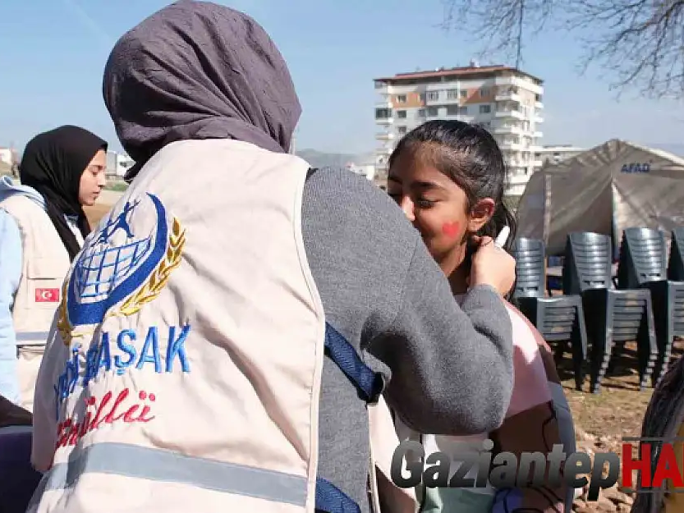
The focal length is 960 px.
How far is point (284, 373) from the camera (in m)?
1.367
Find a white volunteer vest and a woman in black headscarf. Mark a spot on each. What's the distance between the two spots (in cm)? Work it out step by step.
White volunteer vest: at (32, 286), depth ≈ 268.1 cm
Woman in black headscarf: at (29, 251), depth ≈ 269.0 cm
Offset across the image ≈ 9.7 cm
Depth offset = 269.0 − 268.1 = 0.9 cm
Distance = √(offset across the image² + depth offset²) = √(9.7² + 0.9²) = 9.7 cm
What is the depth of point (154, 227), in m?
1.444
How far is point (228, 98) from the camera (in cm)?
156.6
